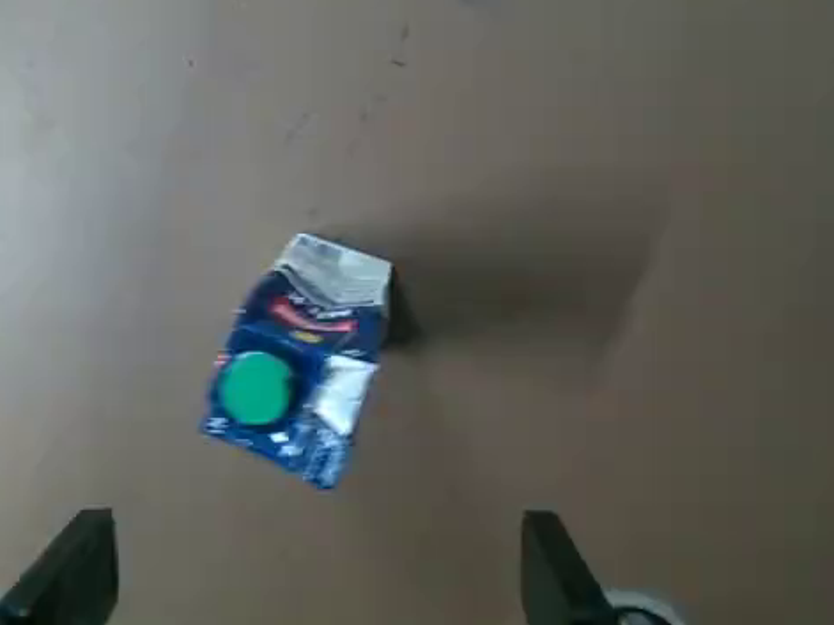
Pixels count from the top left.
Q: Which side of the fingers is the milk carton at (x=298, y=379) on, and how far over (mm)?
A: Left by 21 mm
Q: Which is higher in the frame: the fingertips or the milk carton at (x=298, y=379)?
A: The milk carton at (x=298, y=379)
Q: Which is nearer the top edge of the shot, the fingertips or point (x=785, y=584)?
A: The fingertips
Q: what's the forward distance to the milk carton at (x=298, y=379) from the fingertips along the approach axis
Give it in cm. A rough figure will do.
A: 16 cm
